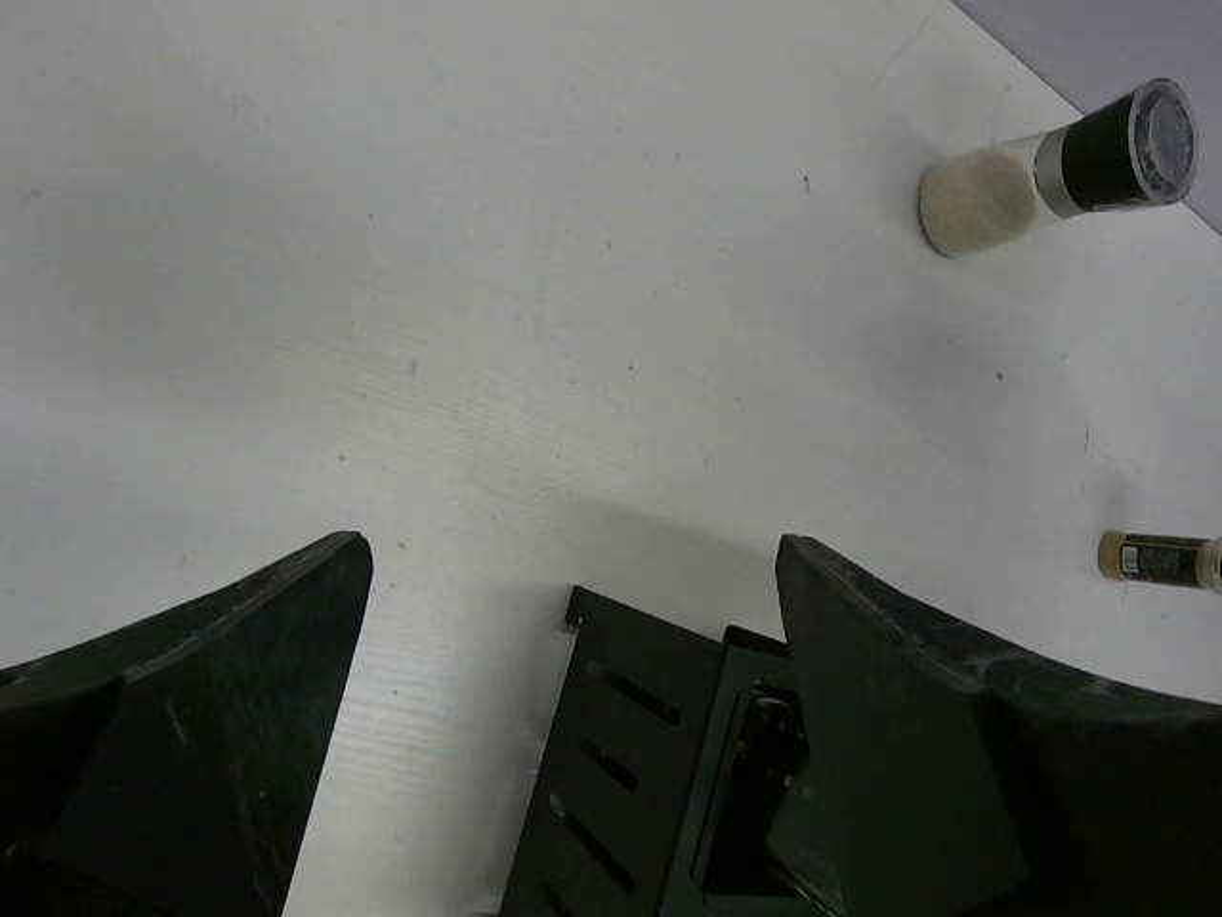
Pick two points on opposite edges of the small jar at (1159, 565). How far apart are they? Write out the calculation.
Physical size: about 3.5 cm
Opposite edges: (1159, 584), (1161, 536)
Size in the image = sqrt((1161 - 1159)^2 + (584 - 536)^2) = 48 px
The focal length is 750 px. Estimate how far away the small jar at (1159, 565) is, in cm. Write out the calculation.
Distance from the camera = focal length * physical size / size in the image = 750 * 3.5 / 48 = 54.7 cm
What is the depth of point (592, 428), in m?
0.385
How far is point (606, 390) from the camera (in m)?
0.387
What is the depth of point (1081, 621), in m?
0.572
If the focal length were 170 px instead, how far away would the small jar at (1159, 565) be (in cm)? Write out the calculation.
Distance from the camera = focal length * physical size / size in the image = 170 * 3.5 / 48 = 12.4 cm
